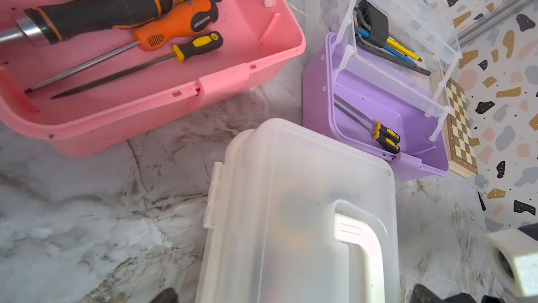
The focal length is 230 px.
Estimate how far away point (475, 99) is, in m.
0.678
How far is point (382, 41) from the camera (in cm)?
34.0
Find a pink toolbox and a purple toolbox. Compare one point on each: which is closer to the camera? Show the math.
Pink toolbox: pixel (88, 121), depth ≈ 15.0 cm
Purple toolbox: pixel (413, 132), depth ≈ 45.3 cm
Compare the depths: 15.0 < 45.3
Answer: pink toolbox
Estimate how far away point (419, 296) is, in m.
0.087
